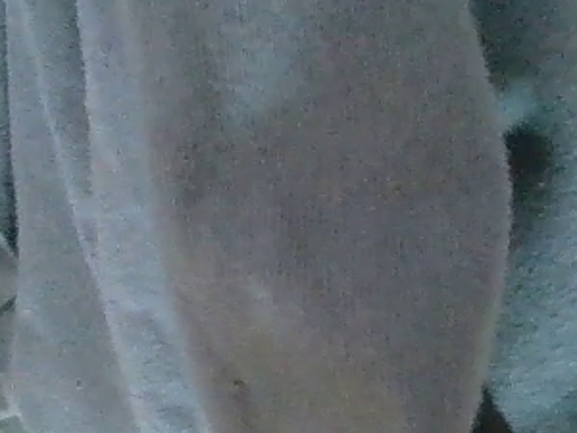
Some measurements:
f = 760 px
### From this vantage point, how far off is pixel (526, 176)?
approximately 111 mm

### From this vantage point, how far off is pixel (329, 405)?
approximately 89 mm

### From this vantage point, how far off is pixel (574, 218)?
approximately 109 mm

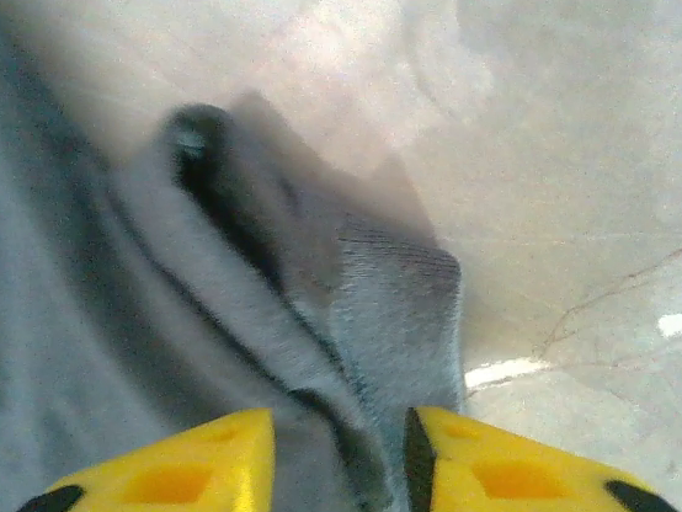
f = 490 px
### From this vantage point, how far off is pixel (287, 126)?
approximately 97 mm

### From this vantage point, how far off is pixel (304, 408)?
approximately 105 mm

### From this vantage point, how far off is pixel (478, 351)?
approximately 104 mm

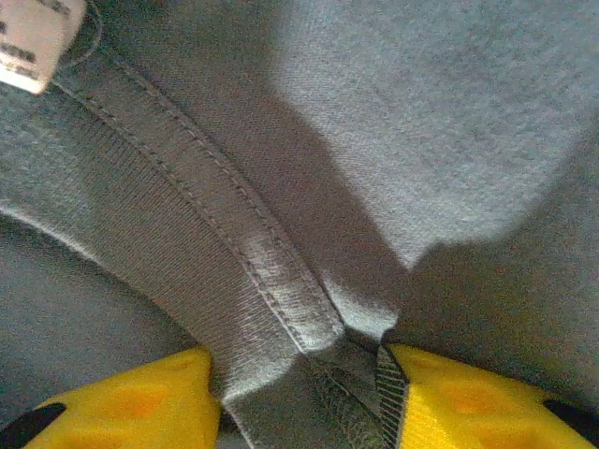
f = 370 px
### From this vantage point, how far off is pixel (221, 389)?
approximately 76 mm

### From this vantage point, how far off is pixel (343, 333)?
approximately 82 mm

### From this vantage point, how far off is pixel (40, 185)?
approximately 70 mm

